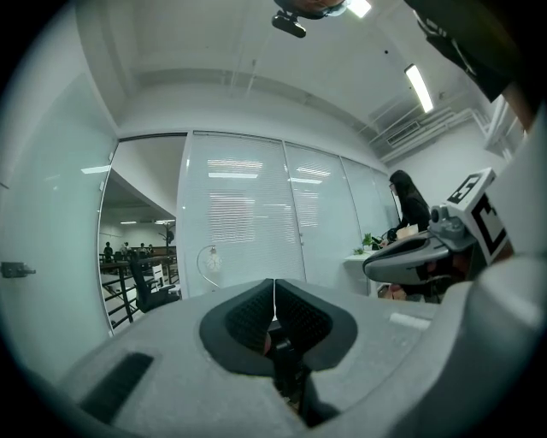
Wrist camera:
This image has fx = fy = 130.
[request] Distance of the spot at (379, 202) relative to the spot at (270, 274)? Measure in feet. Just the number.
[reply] 7.9
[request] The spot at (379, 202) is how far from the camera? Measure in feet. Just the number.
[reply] 6.8
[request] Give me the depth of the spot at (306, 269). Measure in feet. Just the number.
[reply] 3.9
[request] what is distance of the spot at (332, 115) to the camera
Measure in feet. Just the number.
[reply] 6.8
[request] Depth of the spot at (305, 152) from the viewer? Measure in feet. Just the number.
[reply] 5.1
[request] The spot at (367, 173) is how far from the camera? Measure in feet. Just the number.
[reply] 6.9
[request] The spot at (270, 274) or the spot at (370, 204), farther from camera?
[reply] spot at (370, 204)
